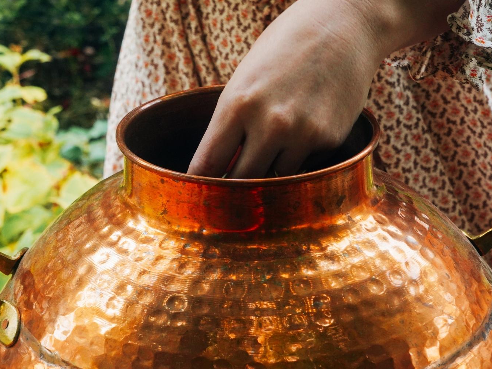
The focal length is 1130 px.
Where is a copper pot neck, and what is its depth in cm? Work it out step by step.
Pixel: (233, 194)
Edge pixels: (126, 158), (371, 198)
Apparent size = sqrt((371 - 126)^2 + (198 - 158)^2) = 248 px
True size: about 16.0 cm
Distance from the camera = focal length * true size / apparent size = 1130 * 16.0 / 248 = 72.9 cm
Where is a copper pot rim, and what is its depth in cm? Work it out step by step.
Pixel: (233, 181)
Edge pixels: (117, 141), (371, 153)
Apparent size = sqrt((371 - 117)^2 + (153 - 141)^2) = 254 px
True size: about 16.4 cm
Distance from the camera = focal length * true size / apparent size = 1130 * 16.4 / 254 = 73.0 cm
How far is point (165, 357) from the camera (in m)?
0.684
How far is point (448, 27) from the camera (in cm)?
83.5
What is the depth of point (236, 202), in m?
0.713
